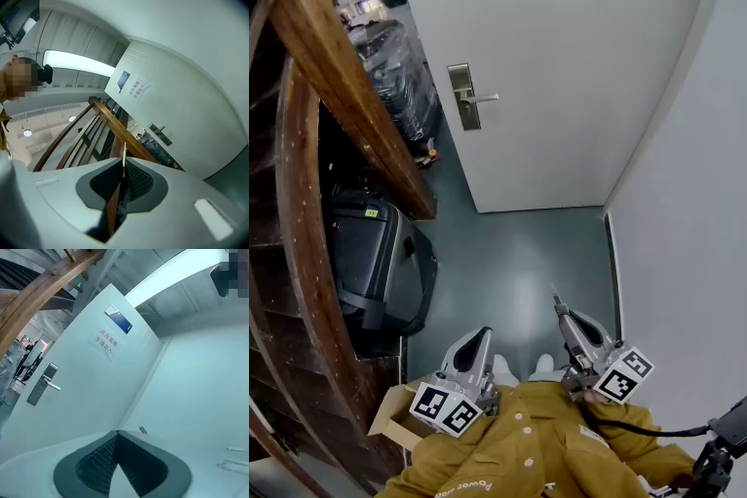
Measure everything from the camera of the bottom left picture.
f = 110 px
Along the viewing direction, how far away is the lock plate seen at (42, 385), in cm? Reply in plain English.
The lock plate seen at (42, 385) appears at a camera distance of 67.1 centimeters.
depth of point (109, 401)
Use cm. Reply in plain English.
The depth of point (109, 401) is 97.3 centimeters.
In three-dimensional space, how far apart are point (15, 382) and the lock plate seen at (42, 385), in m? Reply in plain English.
The estimated distance from the lock plate seen at (42, 385) to point (15, 382) is 3.465 meters.
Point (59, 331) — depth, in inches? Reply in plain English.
Along the camera's viewing axis, point (59, 331) is 137.8 inches out.
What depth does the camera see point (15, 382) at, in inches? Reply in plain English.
Relative to the camera, point (15, 382) sits at a depth of 103.8 inches.
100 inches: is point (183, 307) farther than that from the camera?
nope
